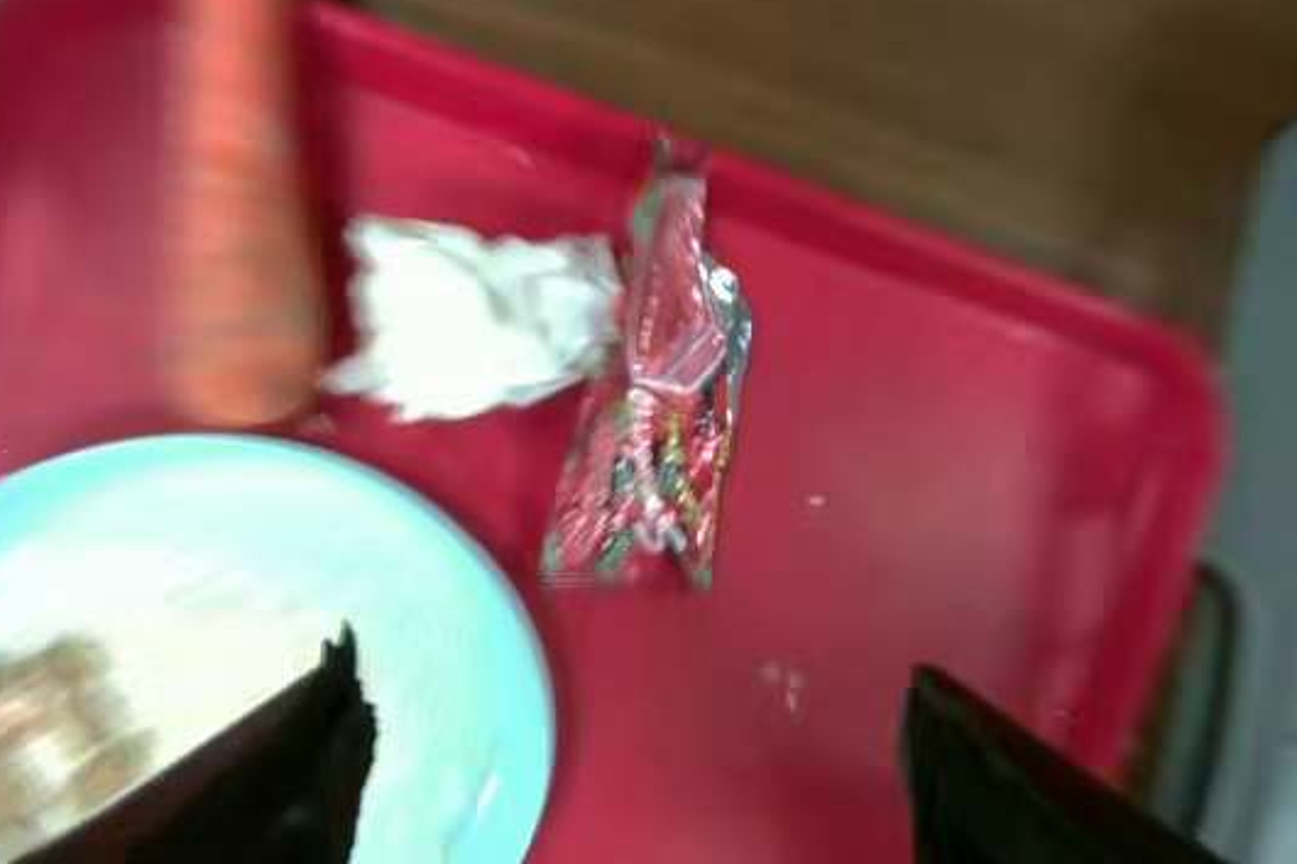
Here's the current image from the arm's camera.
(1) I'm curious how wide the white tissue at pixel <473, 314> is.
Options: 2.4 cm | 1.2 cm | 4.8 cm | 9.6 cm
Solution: 4.8 cm
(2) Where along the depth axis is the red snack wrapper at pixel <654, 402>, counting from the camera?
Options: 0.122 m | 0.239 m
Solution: 0.239 m
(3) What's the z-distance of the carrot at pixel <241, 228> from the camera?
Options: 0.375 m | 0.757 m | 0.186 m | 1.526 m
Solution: 0.186 m
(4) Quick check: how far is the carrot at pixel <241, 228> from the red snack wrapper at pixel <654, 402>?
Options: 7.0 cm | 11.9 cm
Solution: 11.9 cm
